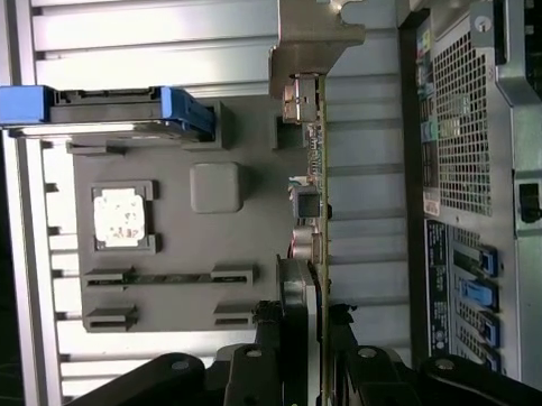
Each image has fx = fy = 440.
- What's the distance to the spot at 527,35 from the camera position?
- 35.1 cm
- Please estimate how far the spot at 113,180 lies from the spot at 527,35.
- 37.1 cm
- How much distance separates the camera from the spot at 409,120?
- 36.7 cm
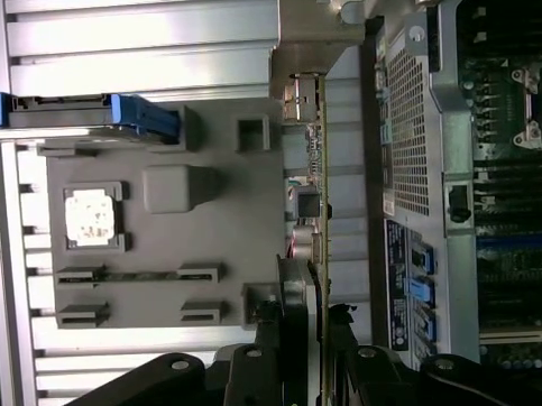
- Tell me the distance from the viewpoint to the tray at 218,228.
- 40.7 cm
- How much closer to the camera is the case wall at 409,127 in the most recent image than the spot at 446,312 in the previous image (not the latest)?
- 8.4 cm
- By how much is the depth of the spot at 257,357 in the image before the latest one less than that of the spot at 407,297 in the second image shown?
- 28.4 cm
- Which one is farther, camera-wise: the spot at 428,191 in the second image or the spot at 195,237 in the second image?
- the spot at 195,237 in the second image
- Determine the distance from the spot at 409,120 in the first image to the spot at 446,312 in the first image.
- 16.7 cm
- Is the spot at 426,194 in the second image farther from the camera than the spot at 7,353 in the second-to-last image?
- no
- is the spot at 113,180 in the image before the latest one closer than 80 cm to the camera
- yes
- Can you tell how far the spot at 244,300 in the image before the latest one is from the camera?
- 39.5 cm
